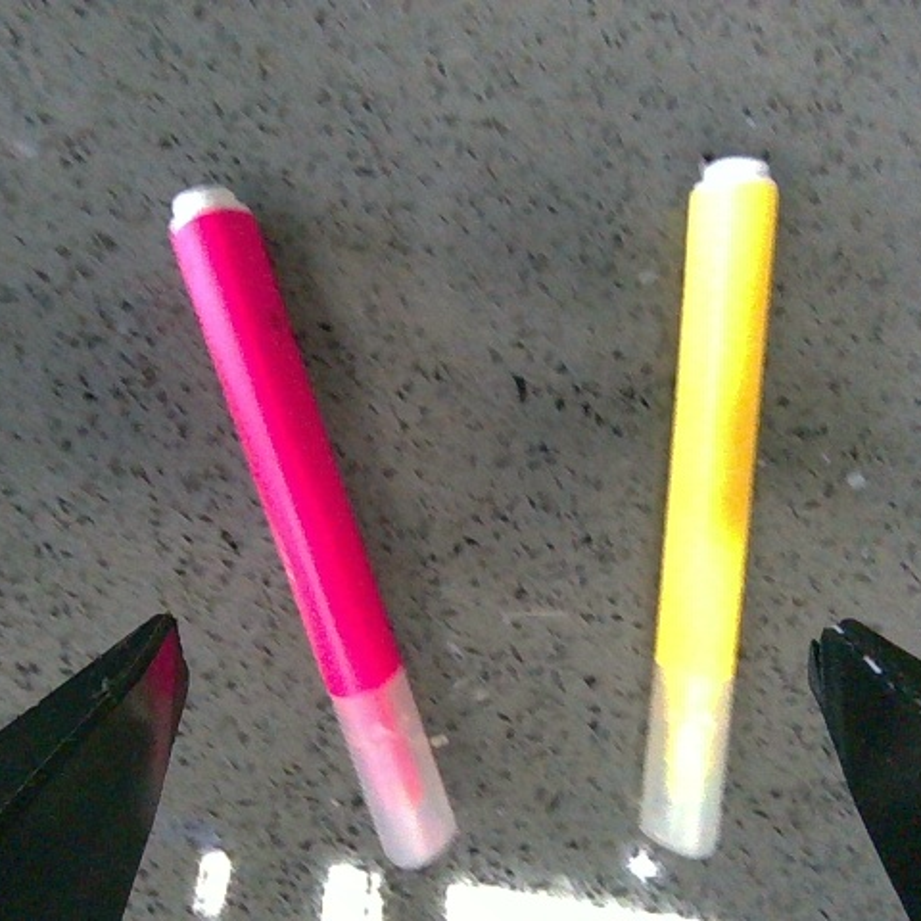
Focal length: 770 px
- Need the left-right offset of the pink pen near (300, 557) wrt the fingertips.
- 0.031 m to the left
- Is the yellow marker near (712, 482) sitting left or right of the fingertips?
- Right
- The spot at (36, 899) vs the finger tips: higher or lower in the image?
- Lower
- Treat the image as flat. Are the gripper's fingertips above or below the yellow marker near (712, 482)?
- Below
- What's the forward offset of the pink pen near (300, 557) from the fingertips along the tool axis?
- 0.038 m
